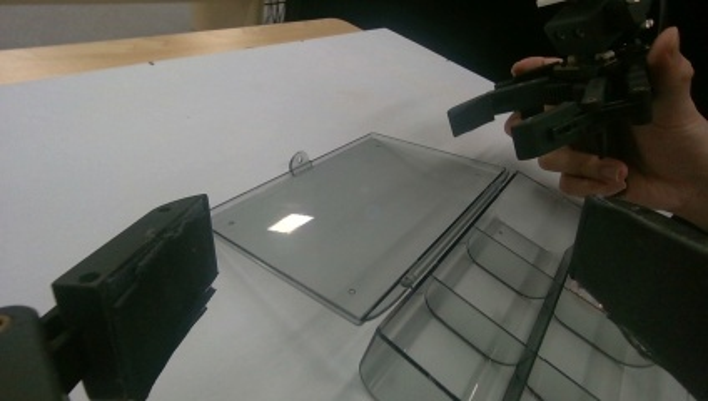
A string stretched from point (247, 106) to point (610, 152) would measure 296 mm.
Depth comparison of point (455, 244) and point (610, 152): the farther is point (610, 152).
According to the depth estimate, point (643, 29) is 237 mm from the camera.
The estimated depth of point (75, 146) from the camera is 238 mm.
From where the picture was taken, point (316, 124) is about 329 mm away.
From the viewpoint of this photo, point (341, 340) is 182 mm away.
